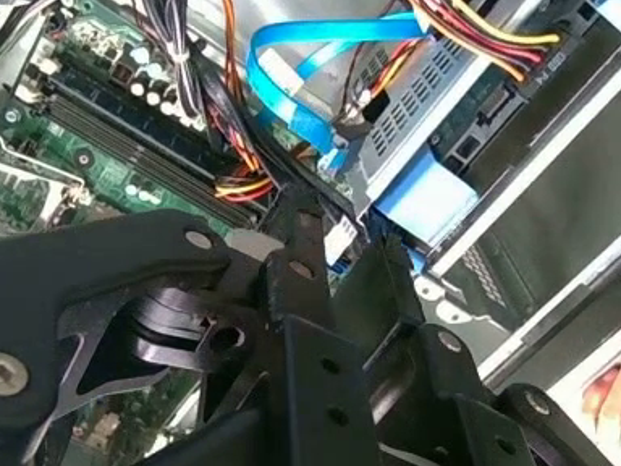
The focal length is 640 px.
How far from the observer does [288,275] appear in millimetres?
115

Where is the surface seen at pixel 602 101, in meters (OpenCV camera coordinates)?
(0.097, -0.044, 0.220)

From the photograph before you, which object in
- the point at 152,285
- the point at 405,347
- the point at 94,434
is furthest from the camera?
the point at 94,434

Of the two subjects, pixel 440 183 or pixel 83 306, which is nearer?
pixel 83 306

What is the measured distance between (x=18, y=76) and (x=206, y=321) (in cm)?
28.2

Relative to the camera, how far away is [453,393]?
104mm

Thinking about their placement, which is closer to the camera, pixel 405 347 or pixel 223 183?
pixel 405 347

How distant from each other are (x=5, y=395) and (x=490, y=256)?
0.291 meters

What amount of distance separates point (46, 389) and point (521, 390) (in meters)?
0.087

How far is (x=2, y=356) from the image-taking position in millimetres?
68

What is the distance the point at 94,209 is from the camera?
377mm

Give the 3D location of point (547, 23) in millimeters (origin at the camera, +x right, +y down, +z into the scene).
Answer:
(77, -68, 215)

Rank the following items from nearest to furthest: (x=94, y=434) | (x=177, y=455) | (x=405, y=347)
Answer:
1. (x=177, y=455)
2. (x=405, y=347)
3. (x=94, y=434)

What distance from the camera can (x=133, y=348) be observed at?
102 millimetres

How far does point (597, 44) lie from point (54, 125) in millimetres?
274

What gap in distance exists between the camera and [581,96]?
0.723ft

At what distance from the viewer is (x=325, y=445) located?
0.241ft

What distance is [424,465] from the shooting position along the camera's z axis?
0.294ft

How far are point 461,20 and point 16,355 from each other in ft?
0.592

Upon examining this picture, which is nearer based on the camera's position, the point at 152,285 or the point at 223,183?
the point at 152,285

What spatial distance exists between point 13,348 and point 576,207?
27.7cm

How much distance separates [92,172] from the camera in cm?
36.9

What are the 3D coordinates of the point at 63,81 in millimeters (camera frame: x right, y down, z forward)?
(-122, -75, 321)
